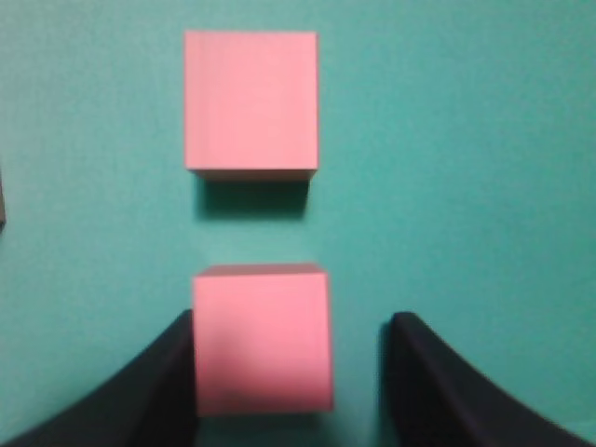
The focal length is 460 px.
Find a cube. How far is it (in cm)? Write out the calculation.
Location: (262, 323)
Edges: (195, 341), (330, 336)
Span in pixels = sqrt((330 - 195)^2 + (341 - 336)^2) = 135 px
Physical span ≈ 2.7 cm
Depth = focal length * physical span / span in pixels = 460 * 2.7 / 135 = 9.2 cm
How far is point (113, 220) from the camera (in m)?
0.125
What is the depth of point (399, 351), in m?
0.106
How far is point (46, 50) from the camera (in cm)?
12.8
